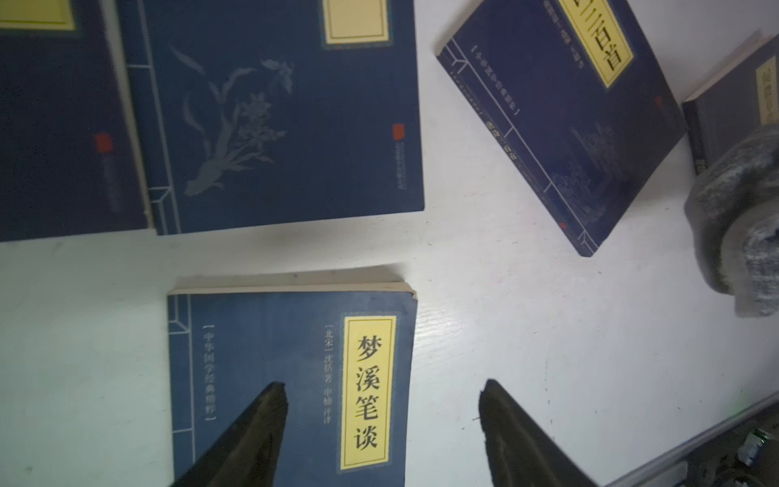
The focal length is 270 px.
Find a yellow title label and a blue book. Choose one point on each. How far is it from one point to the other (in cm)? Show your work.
Yellow title label: at (369, 332), depth ~ 16.6 cm
Blue book: at (320, 339), depth ~ 16.0 cm
Offset across the image ~ 2.8 cm
Depth offset = 16.6 - 16.0 = 0.6 cm
Total distance = sqrt(offset across the image**2 + depth offset**2) = sqrt(2.8**2 + 0.6**2) = 2.9 cm
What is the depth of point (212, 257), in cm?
14.8
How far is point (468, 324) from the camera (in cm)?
20.0
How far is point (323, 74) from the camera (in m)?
0.140
